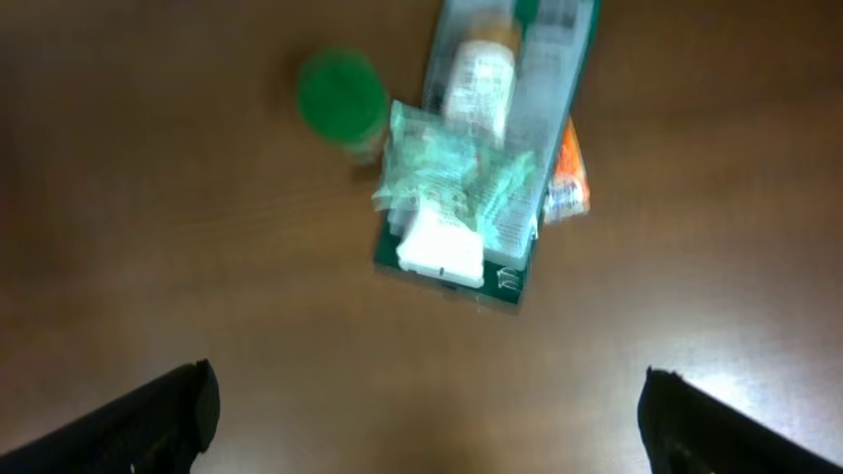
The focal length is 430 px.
Input: Before grasping, in my camera's picture, do I need to go up or down to point straight at the lid at (x=340, y=91)?
Output: up
Input: Suppose you drive the end effector forward by 10 centimetres. Would you still come up short of the lid at (x=340, y=91)?
Output: yes
Input: Is the lid at (x=340, y=91) to the gripper's left or to its right?
Output: left
